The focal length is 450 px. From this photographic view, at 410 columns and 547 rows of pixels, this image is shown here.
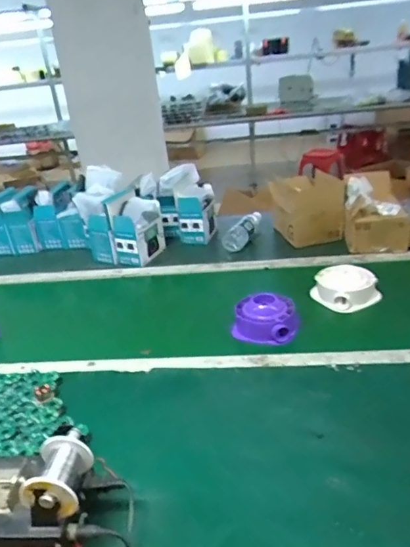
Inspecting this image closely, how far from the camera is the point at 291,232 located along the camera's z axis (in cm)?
141.0

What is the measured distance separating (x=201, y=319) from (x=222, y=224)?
1.129 ft

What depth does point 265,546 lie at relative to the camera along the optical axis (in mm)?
546

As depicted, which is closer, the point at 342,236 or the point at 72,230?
the point at 342,236

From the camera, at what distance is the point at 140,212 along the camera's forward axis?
51.76 inches

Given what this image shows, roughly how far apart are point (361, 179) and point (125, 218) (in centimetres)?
71.8

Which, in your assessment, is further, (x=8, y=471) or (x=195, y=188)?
(x=195, y=188)

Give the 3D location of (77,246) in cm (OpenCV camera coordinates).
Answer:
(-44.2, -9.4, 155.1)

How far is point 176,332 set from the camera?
157.9 cm

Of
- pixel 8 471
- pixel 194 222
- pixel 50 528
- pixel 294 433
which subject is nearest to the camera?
pixel 50 528

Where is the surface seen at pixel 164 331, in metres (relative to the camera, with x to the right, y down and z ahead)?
(-0.145, 0.209, 1.598)

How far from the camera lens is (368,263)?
134.5cm

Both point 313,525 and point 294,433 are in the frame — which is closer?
point 313,525

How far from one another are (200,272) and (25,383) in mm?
654

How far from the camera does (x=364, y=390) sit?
2.552ft

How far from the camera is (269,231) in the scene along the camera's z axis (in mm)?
1534

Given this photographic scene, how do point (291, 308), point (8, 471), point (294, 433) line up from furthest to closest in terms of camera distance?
1. point (291, 308)
2. point (294, 433)
3. point (8, 471)

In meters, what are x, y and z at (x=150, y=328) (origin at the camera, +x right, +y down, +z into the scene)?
(-0.196, 0.197, 1.613)

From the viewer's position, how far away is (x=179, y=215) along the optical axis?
1474 millimetres

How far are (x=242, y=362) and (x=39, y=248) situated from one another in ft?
3.221

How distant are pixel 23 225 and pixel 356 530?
1.350 m

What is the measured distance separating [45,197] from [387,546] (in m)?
1.413

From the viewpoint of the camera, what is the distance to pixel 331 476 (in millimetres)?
642
